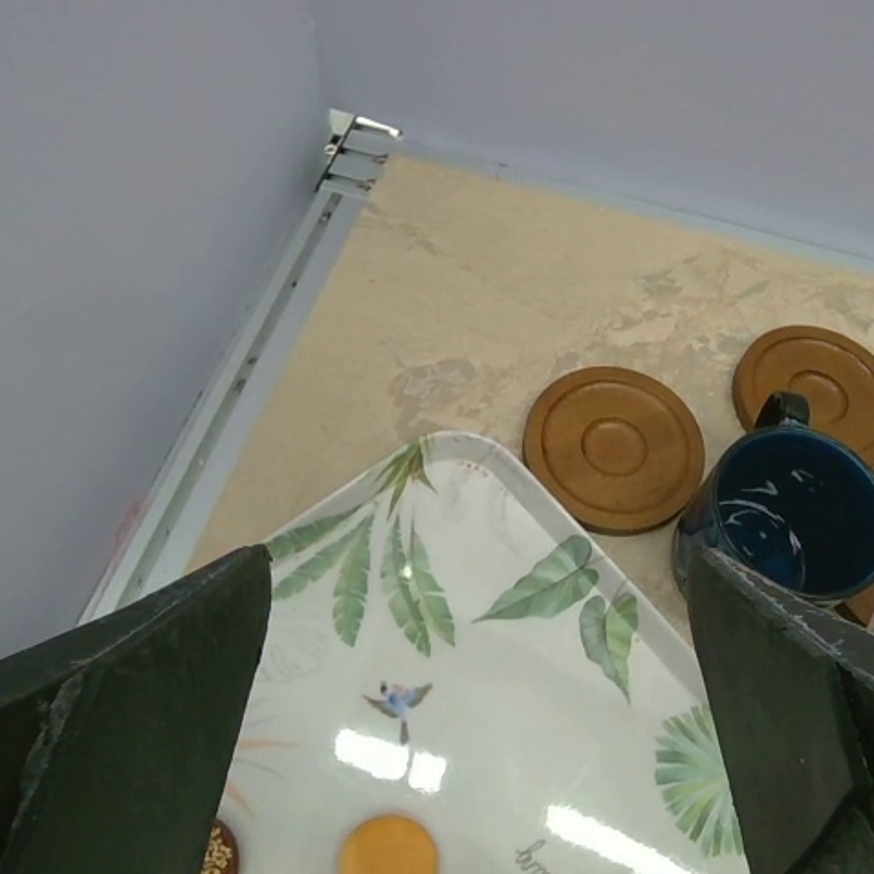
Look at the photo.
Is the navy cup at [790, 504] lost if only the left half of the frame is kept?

Yes

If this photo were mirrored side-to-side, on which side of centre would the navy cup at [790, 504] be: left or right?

Left

